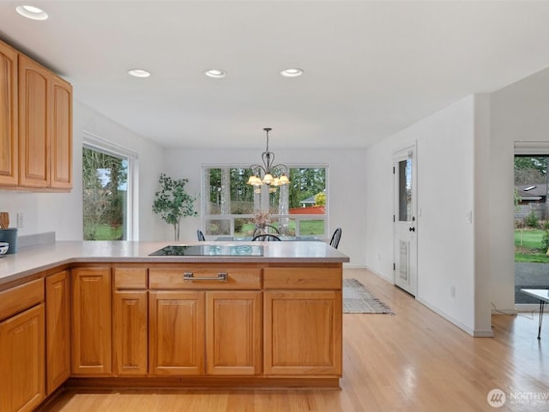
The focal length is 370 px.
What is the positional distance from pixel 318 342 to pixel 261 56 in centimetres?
201

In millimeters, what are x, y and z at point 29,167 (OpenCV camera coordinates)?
(-1611, -254, 2404)

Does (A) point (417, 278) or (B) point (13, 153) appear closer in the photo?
(B) point (13, 153)

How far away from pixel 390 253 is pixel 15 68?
5256 millimetres

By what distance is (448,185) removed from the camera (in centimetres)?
408

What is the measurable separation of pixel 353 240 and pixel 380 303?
2599mm

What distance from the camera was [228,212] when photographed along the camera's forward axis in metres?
7.14

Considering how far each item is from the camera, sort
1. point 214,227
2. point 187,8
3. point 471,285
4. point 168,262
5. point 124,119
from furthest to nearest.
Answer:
1. point 214,227
2. point 124,119
3. point 471,285
4. point 168,262
5. point 187,8

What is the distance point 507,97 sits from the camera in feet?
14.1

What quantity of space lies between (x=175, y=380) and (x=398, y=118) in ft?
12.5

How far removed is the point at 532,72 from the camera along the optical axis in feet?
9.86

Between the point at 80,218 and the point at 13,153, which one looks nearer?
the point at 13,153

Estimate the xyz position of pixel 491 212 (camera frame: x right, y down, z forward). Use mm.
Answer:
(2502, 78, 4324)

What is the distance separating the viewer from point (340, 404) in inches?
92.4

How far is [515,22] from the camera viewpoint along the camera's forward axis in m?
2.16

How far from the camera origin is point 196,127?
507 cm

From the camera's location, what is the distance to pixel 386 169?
6.06m

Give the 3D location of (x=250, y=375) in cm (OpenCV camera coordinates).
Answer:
(-16, 114, 250)

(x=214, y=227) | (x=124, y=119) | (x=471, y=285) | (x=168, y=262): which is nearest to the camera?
(x=168, y=262)

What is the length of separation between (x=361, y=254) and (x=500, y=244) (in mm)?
3092

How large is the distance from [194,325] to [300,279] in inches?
30.3

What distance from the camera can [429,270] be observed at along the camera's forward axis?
4.51 metres
